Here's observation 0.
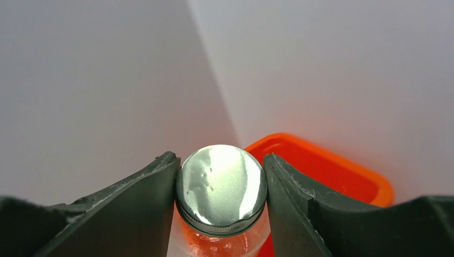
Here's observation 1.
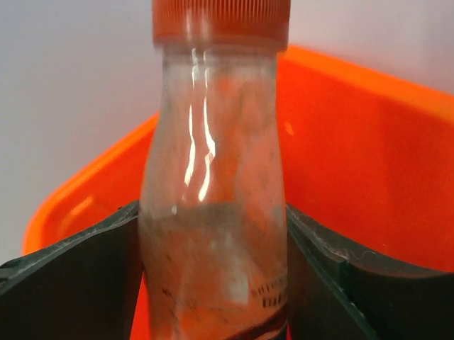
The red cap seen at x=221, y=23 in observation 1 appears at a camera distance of 3.5 inches.
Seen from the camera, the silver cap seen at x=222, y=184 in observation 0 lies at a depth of 4.6 inches.
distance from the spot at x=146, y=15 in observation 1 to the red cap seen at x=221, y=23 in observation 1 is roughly 13.8 inches
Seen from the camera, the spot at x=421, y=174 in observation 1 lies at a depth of 8.4 inches.
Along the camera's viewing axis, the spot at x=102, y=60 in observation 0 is 17.8 inches out.
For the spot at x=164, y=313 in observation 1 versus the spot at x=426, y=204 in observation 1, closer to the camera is the spot at x=164, y=313 in observation 1.
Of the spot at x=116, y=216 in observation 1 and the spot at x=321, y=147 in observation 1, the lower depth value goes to the spot at x=116, y=216 in observation 1.
